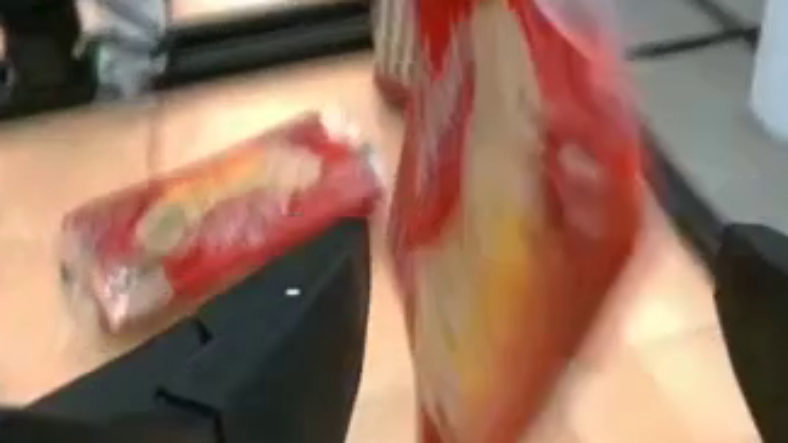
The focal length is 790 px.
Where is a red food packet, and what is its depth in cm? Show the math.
Pixel: (171, 239)
Edge pixels: (66, 283), (368, 160)
Span in pixels = √((368 − 66)² + (283 − 160)²) = 326 px
Real span ≈ 18.2 cm
Distance from the camera = focal length × real span ÷ span in pixels = 790 × 18.2 ÷ 326 = 44.1 cm
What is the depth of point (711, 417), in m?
0.37
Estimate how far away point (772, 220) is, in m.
1.64
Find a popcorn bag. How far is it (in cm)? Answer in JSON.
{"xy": [516, 208], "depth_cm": 13.5}
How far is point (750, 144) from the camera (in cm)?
183.0
